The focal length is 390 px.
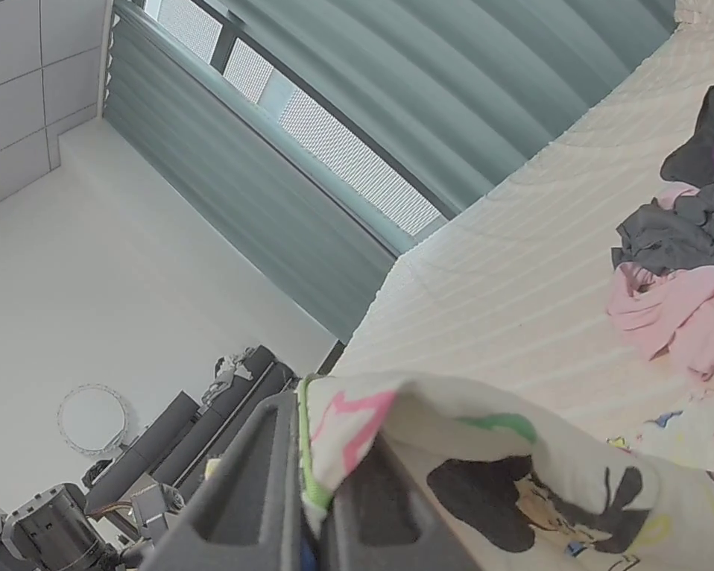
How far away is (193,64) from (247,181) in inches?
33.90

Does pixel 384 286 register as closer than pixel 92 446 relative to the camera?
Yes

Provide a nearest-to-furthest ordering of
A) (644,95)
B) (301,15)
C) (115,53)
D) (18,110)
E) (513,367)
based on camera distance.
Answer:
(513,367) → (644,95) → (301,15) → (18,110) → (115,53)

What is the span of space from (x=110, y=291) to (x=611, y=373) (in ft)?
10.219

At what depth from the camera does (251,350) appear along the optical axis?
9.340ft

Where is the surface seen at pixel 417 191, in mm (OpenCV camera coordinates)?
(330, -488, 2007)

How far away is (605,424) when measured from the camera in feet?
1.467

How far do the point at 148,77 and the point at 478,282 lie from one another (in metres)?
2.577

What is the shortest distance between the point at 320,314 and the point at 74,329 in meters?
1.909

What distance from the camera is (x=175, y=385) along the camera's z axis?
106.58 inches

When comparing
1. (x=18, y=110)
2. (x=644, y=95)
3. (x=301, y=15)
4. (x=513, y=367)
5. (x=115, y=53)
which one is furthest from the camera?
(x=115, y=53)

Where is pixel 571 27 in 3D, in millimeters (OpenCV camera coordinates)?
(840, -894, 1145)

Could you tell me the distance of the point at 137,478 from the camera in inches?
82.17

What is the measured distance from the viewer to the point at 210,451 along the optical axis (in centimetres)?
236.6

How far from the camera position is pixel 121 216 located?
2.677 metres

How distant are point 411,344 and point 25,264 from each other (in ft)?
9.844

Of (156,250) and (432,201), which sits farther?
(156,250)

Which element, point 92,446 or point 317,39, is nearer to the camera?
point 317,39

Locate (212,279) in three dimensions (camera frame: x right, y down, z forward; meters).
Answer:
(-1.117, -0.023, 2.873)

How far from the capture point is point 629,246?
573mm

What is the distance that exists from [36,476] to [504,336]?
3007 mm

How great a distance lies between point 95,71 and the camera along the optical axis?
2.234 metres

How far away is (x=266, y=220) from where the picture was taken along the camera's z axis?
266.0 centimetres
